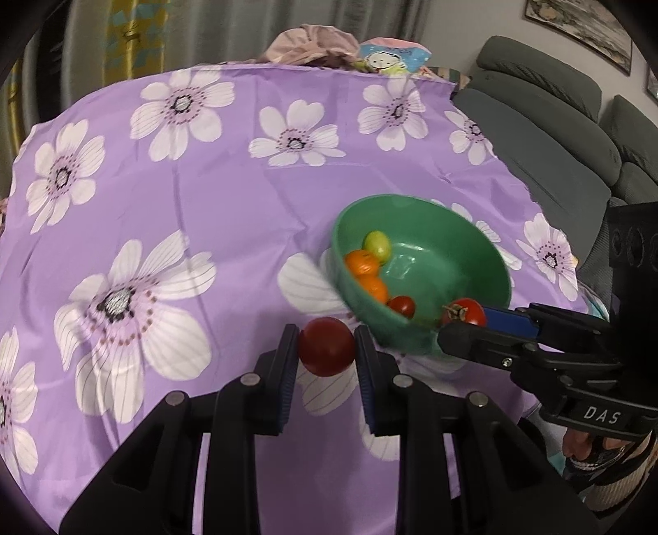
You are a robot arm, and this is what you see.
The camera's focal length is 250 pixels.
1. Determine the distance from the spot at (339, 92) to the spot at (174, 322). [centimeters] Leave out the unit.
64.1
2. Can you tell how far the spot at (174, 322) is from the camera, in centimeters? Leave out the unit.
21.8
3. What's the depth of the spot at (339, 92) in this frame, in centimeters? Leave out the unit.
54.7
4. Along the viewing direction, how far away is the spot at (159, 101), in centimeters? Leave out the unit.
36.2
